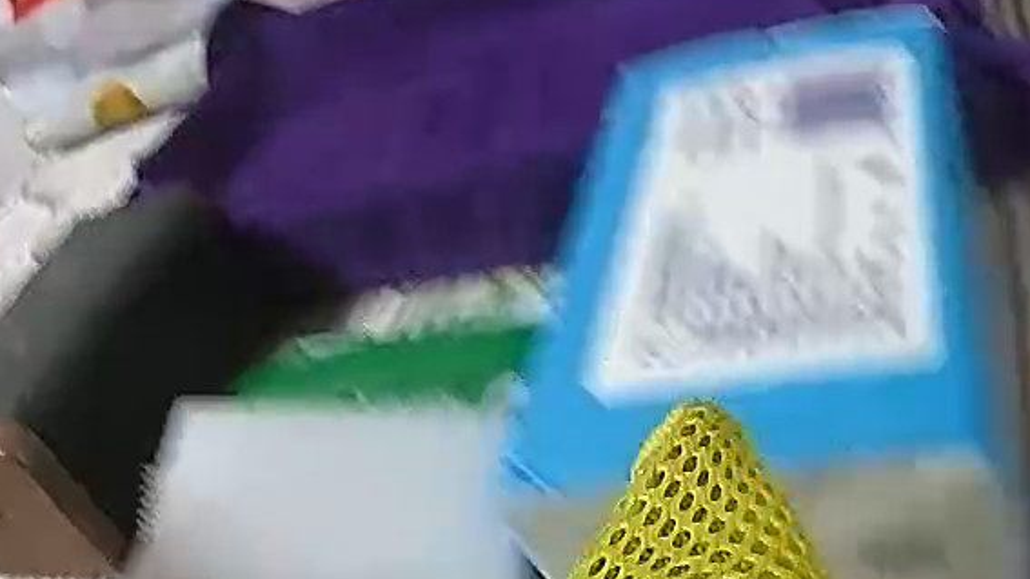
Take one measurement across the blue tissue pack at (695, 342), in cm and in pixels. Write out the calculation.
True size ≈ 9.1 cm
Edge pixels: (528, 360), (998, 312)
Apparent size = √((998 − 528)² + (360 − 312)²) = 472 px
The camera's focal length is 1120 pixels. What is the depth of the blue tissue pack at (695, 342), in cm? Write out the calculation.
Depth = focal length × true size / apparent size = 1120 × 9.1 / 472 = 21.6 cm
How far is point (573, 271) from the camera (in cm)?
23.6
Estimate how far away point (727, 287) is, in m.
0.214
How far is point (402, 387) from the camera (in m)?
0.276
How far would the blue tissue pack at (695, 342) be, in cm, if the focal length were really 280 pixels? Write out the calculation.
Depth = focal length × true size / apparent size = 280 × 9.1 / 472 = 5.4 cm
